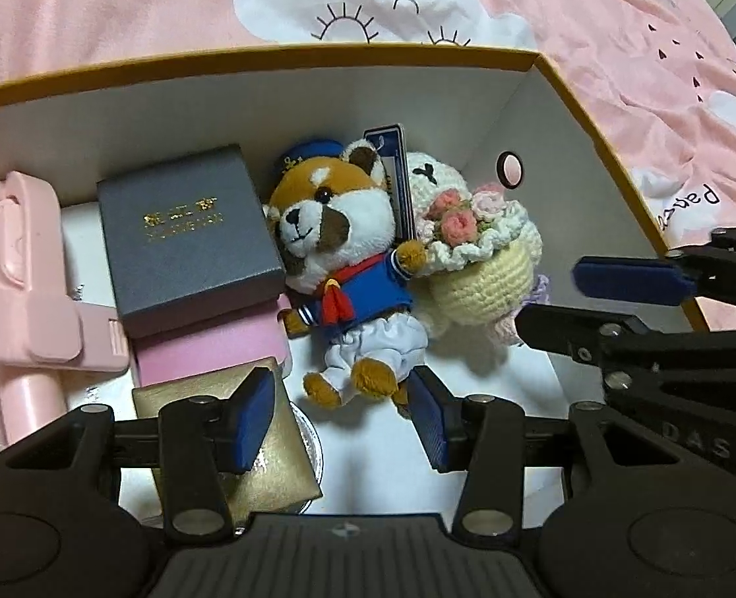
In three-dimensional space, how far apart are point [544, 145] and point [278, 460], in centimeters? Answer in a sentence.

The estimated distance from point [278, 460] to point [544, 145] is 21.2 centimeters.

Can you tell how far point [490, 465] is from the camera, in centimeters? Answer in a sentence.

Point [490, 465] has a depth from the camera of 7.9 centimeters.

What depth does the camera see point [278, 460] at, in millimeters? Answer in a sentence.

Point [278, 460] appears at a camera distance of 172 millimeters.

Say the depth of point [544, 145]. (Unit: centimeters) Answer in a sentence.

In this image, the depth of point [544, 145] is roughly 25.5 centimeters.

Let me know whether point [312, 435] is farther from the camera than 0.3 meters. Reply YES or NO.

NO.

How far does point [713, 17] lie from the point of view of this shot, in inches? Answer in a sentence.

From the lens, point [713, 17] is about 25.5 inches away.

